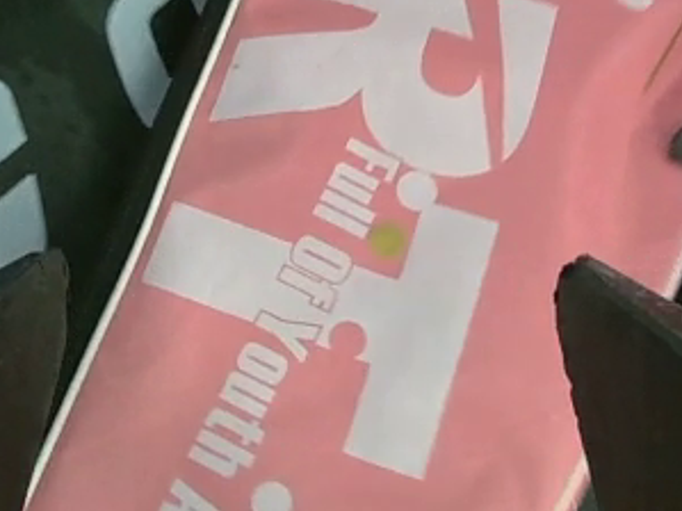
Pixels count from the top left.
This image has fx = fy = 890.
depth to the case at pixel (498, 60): 31.6 cm.
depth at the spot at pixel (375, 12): 30.9 cm.
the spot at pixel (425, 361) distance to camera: 30.2 cm.
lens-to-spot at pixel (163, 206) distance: 28.3 cm.
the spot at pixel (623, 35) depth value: 32.5 cm.
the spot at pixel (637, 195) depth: 32.0 cm.
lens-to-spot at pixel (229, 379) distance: 28.5 cm.
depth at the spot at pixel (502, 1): 31.9 cm.
